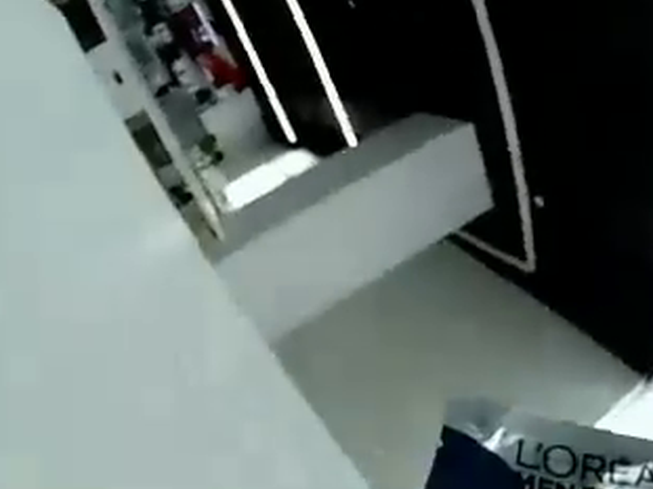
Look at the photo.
lens-to-pixel <473, 257> distance: 3.97 m
depth at pixel <255, 395>: 0.52 m
measured distance pixel <320, 288> to pixel <339, 254>: 0.26 m
deeper of pixel <118, 196> and pixel <280, 257>: pixel <280, 257>
pixel <320, 288> depth value: 2.98 m
